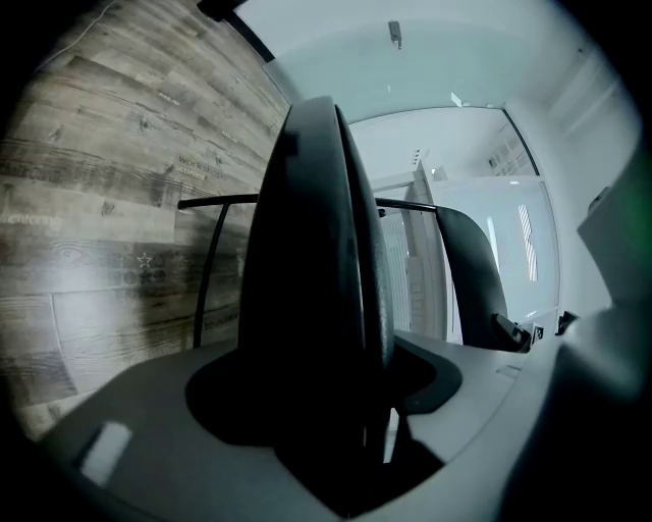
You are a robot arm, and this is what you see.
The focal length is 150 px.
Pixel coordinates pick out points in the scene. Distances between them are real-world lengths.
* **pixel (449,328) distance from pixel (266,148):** 1273 mm
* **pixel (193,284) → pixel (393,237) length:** 1164 mm
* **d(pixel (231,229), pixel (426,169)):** 845 mm
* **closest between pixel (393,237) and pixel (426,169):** Pixel (426,169)
